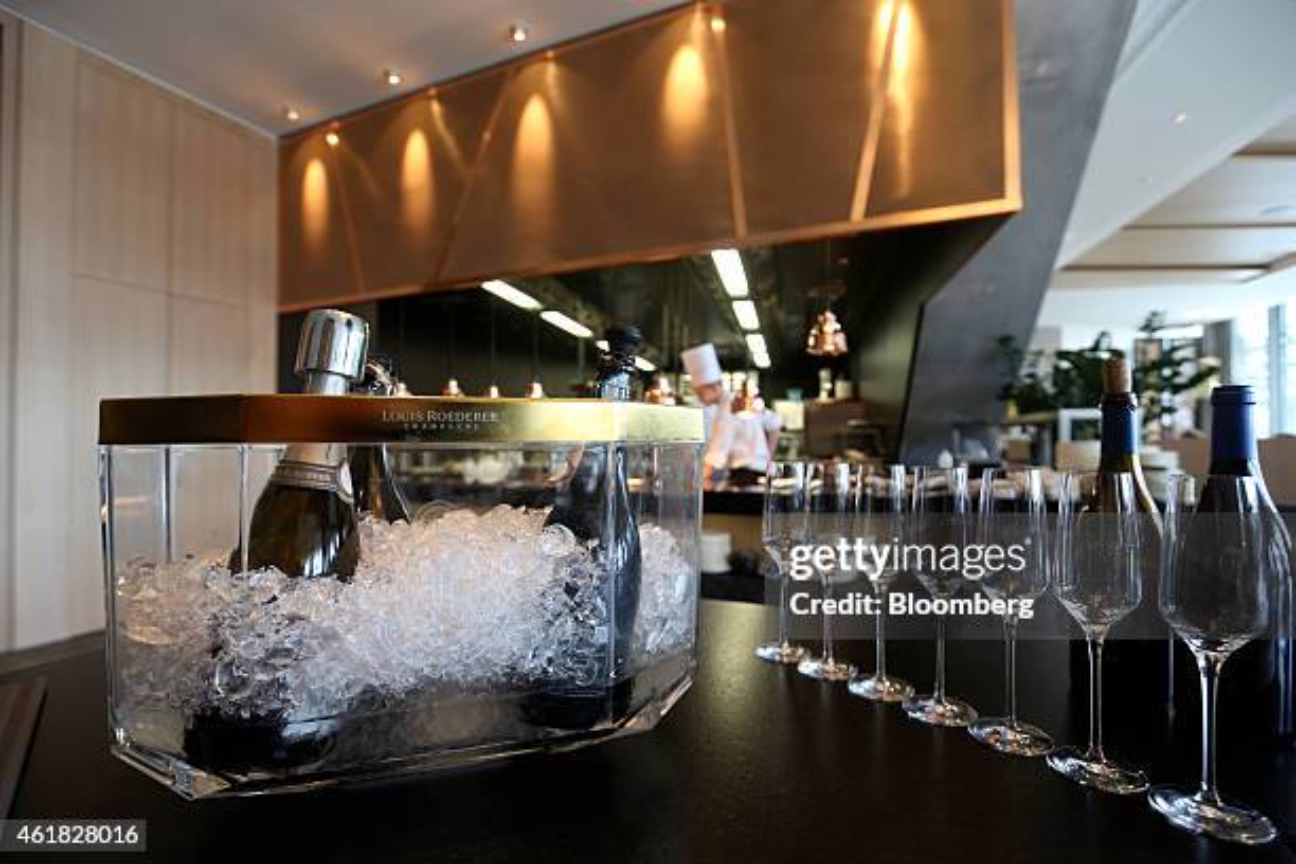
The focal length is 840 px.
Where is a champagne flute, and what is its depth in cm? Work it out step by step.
Location: (1216, 619)
Edge pixels: (1212, 835), (1225, 475)
Size in the image = sqrt((1225 - 1212)^2 + (835 - 475)^2) = 360 px
Physical size ≈ 24.9 cm
Depth = focal length * physical size / size in the image = 840 * 24.9 / 360 = 58.1 cm
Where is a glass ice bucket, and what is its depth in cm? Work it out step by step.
Location: (414, 587)
Edge pixels: (109, 613), (697, 558)
Size in the image = sqrt((697 - 109)^2 + (613 - 558)^2) = 591 px
Physical size ≈ 38.6 cm
Depth = focal length * physical size / size in the image = 840 * 38.6 / 591 = 54.9 cm
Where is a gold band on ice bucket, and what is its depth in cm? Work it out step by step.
Location: (392, 420)
Edge pixels: (100, 420), (702, 420)
Size in the image = 702 - 100 = 602 px
Physical size ≈ 37.6 cm
Depth = focal length * physical size / size in the image = 840 * 37.6 / 602 = 52.5 cm
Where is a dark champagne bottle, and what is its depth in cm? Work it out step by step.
Location: (299, 551)
Edge pixels: (244, 771), (346, 314)
Size in the image = sqrt((346 - 244)^2 + (771 - 314)^2) = 468 px
Physical size ≈ 31.9 cm
Depth = focal length * physical size / size in the image = 840 * 31.9 / 468 = 57.3 cm
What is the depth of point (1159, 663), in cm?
79.2
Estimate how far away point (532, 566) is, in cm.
57.8
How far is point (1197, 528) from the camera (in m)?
0.582
